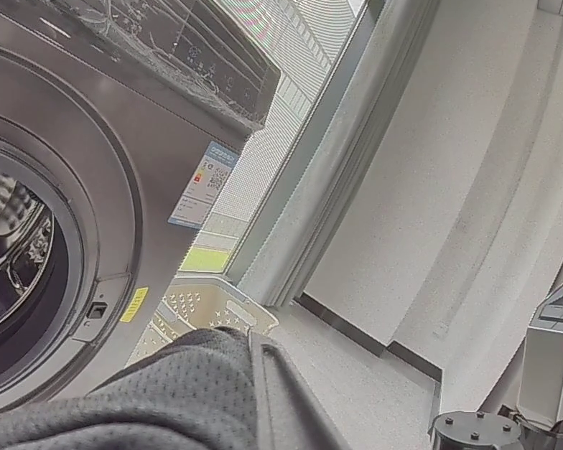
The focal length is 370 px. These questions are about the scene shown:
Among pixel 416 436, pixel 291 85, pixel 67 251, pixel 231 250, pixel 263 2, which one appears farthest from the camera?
pixel 231 250

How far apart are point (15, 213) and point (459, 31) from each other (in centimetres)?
288.8

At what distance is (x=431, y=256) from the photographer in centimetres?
236.6

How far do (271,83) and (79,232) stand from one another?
0.950 ft

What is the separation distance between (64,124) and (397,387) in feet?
7.156

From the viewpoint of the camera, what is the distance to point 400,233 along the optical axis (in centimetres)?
243.2

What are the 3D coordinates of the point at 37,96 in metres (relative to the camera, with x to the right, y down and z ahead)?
(-0.188, -0.093, 0.237)

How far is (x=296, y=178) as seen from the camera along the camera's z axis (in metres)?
2.088

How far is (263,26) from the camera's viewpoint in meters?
1.422

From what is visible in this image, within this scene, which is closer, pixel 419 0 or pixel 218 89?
pixel 218 89

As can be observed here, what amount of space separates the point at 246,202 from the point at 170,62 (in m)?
1.735

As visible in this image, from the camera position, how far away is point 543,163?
230.4 cm

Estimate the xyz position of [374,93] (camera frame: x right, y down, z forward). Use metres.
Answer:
(0.549, -0.735, 2.035)

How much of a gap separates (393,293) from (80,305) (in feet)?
7.443

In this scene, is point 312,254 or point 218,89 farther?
point 312,254

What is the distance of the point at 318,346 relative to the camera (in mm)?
2071

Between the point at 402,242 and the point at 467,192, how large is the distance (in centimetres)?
52.6

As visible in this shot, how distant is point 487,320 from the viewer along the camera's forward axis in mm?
2173

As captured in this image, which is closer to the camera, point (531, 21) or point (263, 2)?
point (263, 2)

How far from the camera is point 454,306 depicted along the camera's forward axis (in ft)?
7.999

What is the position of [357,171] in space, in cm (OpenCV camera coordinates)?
(48.5, -33.2, 235.3)

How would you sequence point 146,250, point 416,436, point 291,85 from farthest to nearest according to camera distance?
point 291,85
point 416,436
point 146,250

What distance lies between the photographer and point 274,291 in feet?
7.041
